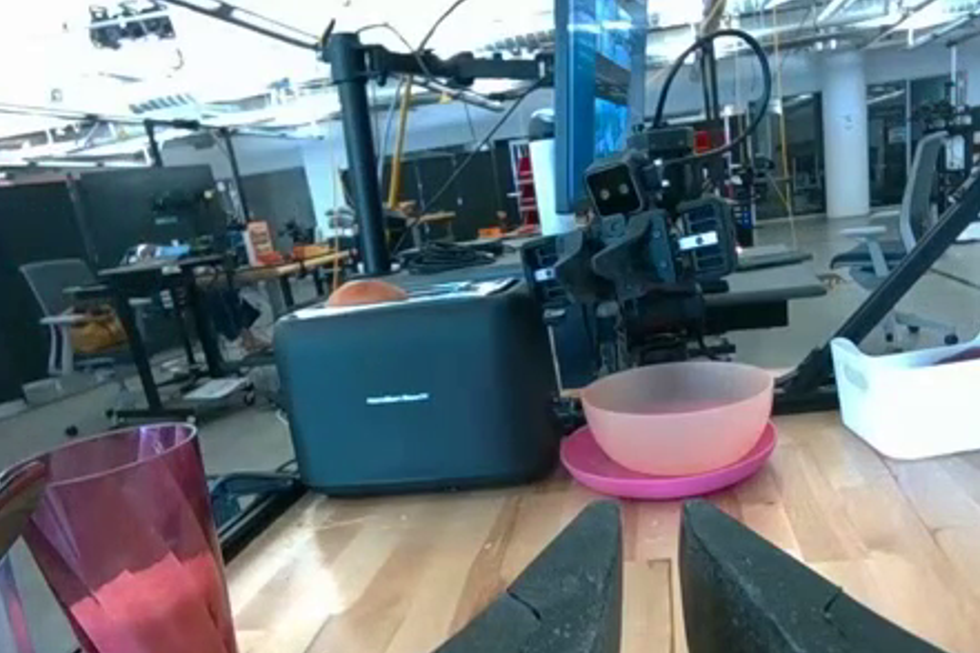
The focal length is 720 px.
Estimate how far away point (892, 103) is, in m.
4.08
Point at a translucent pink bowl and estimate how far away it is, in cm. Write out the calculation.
Pixel: (683, 427)
Edges: (587, 418), (767, 418)
Size in pixels = 767 − 587 = 180 px
True size ≈ 15.4 cm
Depth = focal length × true size / size in pixels = 720 × 15.4 / 180 = 61.6 cm
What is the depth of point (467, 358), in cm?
61.3
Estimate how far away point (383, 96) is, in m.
1.34
